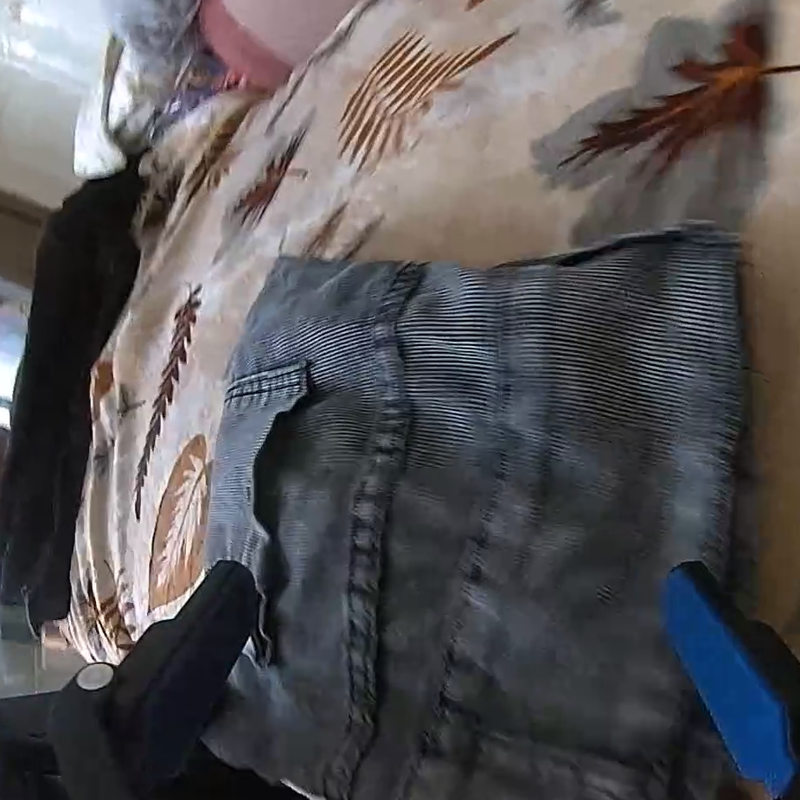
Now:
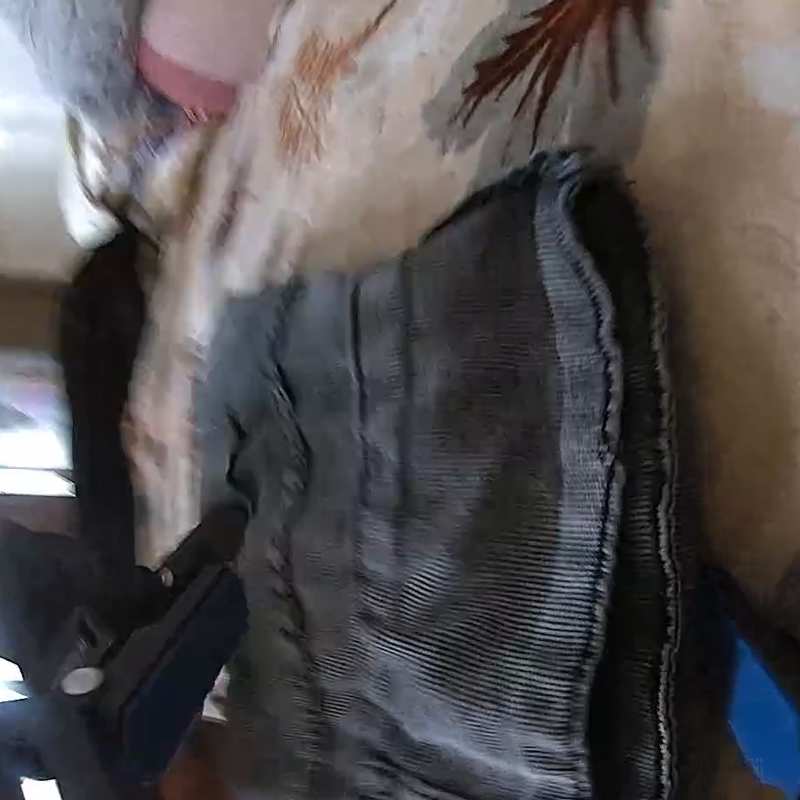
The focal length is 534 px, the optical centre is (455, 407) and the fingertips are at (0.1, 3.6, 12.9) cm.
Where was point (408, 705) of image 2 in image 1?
[512, 664]
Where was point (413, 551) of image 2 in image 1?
[549, 525]
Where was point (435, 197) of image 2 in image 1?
[535, 225]
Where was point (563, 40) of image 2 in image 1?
[686, 129]
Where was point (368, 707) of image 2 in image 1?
[458, 666]
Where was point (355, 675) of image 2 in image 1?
[449, 634]
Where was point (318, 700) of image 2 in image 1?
[377, 659]
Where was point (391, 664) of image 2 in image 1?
[500, 625]
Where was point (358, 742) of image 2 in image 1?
[425, 700]
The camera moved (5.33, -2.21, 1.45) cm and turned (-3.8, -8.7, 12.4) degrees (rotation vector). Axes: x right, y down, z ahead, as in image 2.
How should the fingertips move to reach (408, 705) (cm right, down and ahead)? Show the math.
Same point in image 1: (512, 664)
Lens distortion: noticeable, but triangulation still works here
With the camera's turn undone = (512, 664) rotated by (3.8, 8.7, -12.4) degrees = (644, 603)
Parallax in x = 644 - 408 = 236 px
Pixels from centre = 644 - 455 = 189 px
Depth = (focal length * move right - pixels from centre * move ahead) / parallax = (534 * 5.33 - 189 * 1.45) / 236 = (2846.22 - 274.05) / 236 = 2572.17 / 236 = 10.9 cm
Right of the camera: about -1.1 cm
Down from the camera: about 6.9 cm
Offset = (right, down, depth) - fingertips = (-1.1, 6.9, 10.9) - (0.1, 3.6, 12.9) = (-1.2, 3.3, -2.0) cm
If I closed now, would that point be between the fingertips? no
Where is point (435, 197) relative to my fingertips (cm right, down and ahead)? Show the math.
Same point in image 1: (535, 225)
Lens distortion: small
With the camera's turn undone = (535, 225) rotated by (3.8, 8.7, -12.4) degrees = (575, 156)
Parallax in x = 575 - 435 = 140 px
Pixels from centre = 575 - 455 = 120 px
Depth = (focal length * move right - pixels from centre * move ahead) / parallax = (534 * 5.33 - 120 * 1.45) / 140 = (2846.22 - 174) / 140 = 2672.22 / 140 = 19.1 cm
Right of the camera: about -0.7 cm
Down from the camera: about -8.0 cm
Offset = (right, down, depth) - fingertips = (-0.7, -8.0, 19.1) - (0.1, 3.6, 12.9) = (-0.8, -11.6, 6.2) cm
If I closed now, would that point be between the fingertips? no
